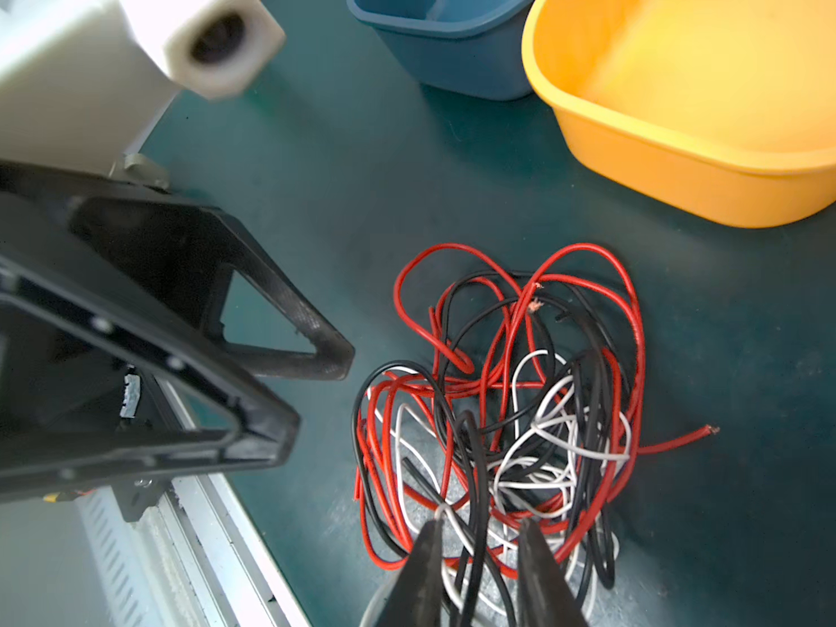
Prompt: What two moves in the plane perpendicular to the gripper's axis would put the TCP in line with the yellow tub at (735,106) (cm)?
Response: Right by 14.0cm / up by 9.7cm.

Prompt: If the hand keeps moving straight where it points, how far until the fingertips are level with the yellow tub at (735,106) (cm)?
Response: 16.9cm.

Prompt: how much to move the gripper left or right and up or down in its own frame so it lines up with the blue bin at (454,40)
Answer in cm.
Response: Left by 1.1cm / up by 13.0cm.

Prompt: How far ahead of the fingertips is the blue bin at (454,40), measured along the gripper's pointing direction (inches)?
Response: 8.1in.

